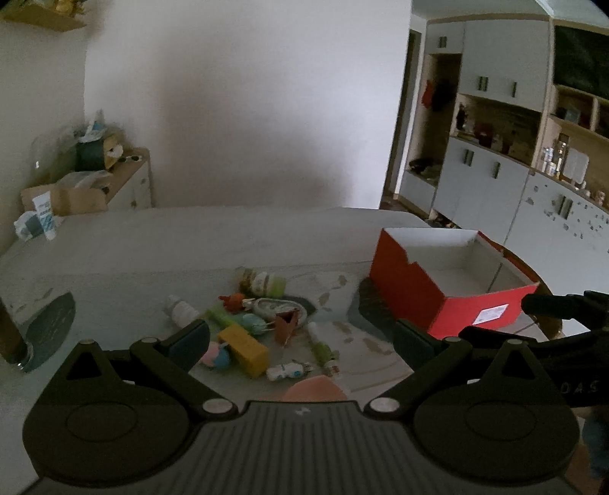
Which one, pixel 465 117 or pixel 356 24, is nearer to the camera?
pixel 356 24

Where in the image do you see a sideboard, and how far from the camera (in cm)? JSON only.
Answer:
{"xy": [126, 183], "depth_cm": 84.3}

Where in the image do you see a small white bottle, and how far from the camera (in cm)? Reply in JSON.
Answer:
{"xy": [179, 309], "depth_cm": 36.5}

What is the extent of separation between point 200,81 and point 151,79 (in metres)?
0.24

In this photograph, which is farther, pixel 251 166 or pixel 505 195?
pixel 505 195

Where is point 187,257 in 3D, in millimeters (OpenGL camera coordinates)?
(-232, -6, -541)

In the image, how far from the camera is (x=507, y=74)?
1.50 meters

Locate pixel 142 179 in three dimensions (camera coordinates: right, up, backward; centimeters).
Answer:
(-69.4, 32.3, -106.0)

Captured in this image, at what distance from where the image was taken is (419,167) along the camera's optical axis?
2.99 metres

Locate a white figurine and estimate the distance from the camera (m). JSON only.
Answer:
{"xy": [287, 371], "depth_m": 0.323}

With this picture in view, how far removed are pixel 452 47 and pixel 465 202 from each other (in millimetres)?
1630

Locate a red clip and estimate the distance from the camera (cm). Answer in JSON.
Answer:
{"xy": [286, 329], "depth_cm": 36.5}

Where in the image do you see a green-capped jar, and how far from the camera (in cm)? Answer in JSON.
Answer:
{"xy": [265, 283], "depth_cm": 44.4}

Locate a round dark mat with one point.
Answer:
[50,331]

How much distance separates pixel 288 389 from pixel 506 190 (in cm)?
229.7

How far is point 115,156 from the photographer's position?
0.89 meters

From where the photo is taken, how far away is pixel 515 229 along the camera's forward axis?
173.9cm

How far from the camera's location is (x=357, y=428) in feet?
0.17

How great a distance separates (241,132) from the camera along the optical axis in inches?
48.73

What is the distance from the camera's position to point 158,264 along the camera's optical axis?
19.93 inches

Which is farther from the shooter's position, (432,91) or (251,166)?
(432,91)

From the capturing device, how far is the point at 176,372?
74 mm

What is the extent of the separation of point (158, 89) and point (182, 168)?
0.41m
